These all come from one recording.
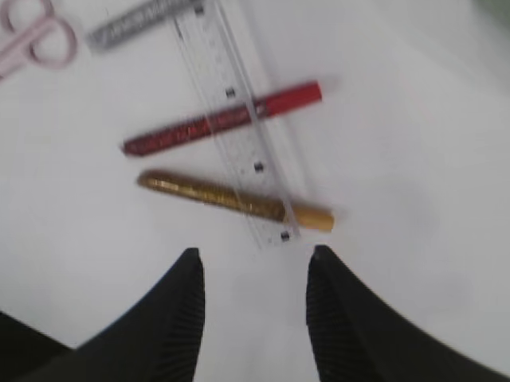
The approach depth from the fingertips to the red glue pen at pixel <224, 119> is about thirteen centimetres.
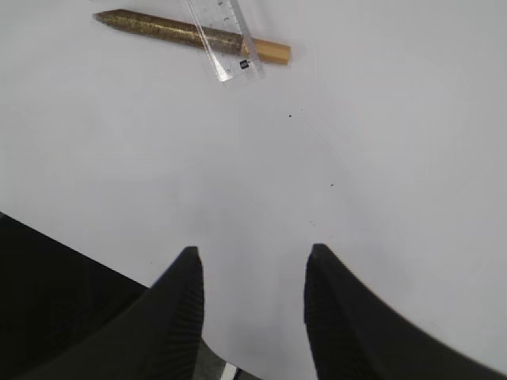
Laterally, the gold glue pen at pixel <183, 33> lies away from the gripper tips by four centimetres to the left.
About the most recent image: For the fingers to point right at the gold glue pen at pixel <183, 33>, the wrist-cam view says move up.
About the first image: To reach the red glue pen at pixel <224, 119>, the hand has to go left.
